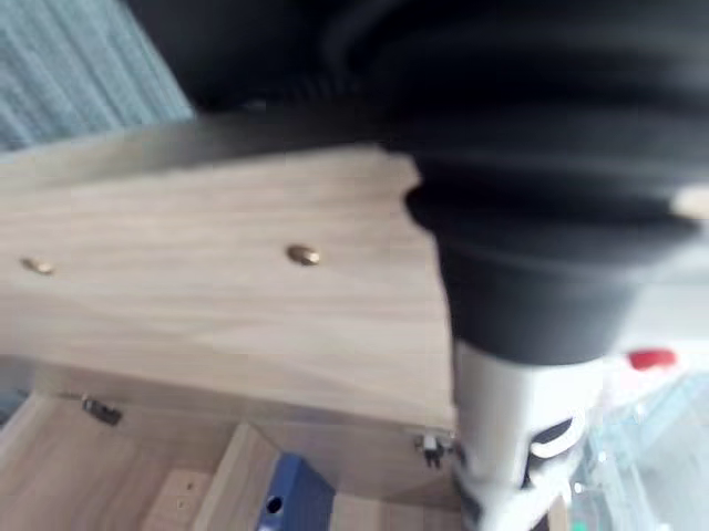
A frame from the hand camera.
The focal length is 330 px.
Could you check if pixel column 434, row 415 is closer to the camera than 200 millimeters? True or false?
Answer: False.
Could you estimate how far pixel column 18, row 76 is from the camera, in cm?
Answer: 58.8 centimeters.
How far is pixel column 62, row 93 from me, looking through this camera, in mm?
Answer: 661 millimeters.
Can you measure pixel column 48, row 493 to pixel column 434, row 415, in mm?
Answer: 657 millimeters.
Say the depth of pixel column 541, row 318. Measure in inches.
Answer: 3.0 inches.
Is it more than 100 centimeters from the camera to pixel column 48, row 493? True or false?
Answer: False.
